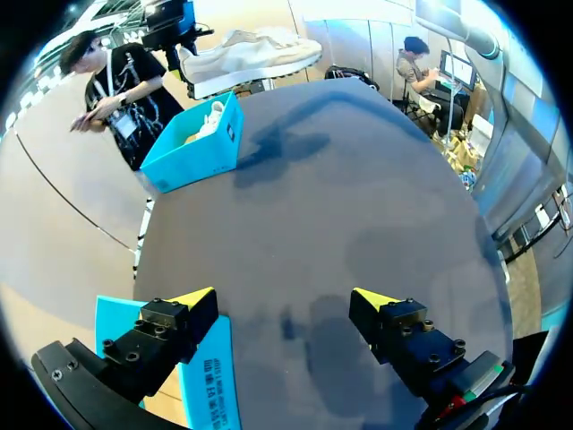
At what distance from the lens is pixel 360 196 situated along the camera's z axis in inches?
15.70

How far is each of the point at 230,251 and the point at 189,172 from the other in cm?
30.7

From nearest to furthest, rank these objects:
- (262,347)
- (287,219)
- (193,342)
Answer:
1. (193,342)
2. (262,347)
3. (287,219)

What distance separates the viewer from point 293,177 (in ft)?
1.542

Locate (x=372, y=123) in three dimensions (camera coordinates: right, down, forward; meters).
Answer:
(0.300, -0.331, 0.541)

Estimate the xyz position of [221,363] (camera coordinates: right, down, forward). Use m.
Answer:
(-0.106, 0.241, 0.238)

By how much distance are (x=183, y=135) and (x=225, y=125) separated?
39.5 centimetres

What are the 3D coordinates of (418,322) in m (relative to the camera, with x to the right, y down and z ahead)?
(0.061, 0.047, 0.061)

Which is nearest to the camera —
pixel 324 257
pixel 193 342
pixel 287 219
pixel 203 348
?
pixel 193 342

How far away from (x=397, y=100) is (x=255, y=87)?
5.816ft

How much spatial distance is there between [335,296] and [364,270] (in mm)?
72

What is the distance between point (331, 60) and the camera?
157.2cm

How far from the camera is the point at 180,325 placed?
0.061 m

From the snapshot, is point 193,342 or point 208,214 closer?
point 193,342

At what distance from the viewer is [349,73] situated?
1254 mm

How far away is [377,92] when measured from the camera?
0.672 meters

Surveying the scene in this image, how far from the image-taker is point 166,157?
1.489 feet

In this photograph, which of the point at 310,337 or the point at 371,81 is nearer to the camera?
the point at 310,337

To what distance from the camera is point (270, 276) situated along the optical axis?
349 mm

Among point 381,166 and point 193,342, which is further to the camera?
point 381,166

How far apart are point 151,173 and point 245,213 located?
1.204 ft

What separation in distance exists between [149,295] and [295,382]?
0.410 metres

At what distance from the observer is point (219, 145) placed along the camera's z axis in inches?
18.25
